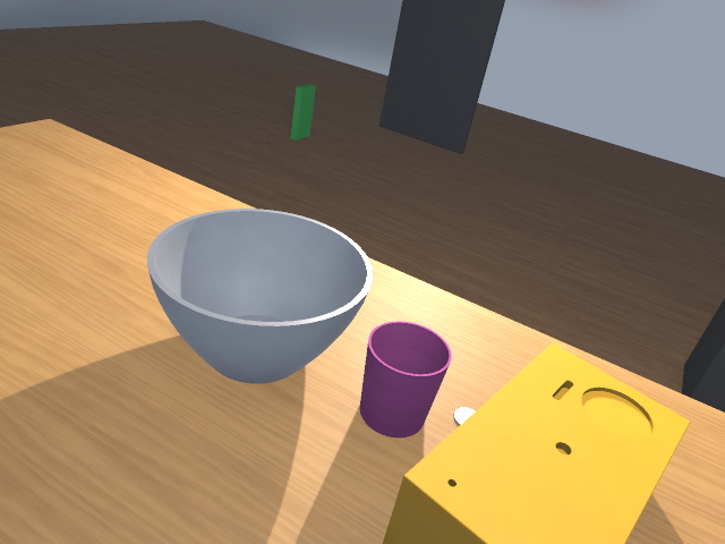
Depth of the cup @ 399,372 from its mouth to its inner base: 66 mm
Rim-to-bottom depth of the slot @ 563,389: 7 mm
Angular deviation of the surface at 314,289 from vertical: 29 degrees
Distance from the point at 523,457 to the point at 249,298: 288 mm
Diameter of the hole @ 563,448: 10 mm
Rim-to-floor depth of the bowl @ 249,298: 88 mm
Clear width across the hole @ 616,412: 49 mm
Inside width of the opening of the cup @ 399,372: 60 mm
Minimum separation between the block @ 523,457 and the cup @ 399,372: 39 mm
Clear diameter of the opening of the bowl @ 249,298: 166 mm
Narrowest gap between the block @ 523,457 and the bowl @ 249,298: 112 mm
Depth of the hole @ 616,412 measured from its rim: 4 mm
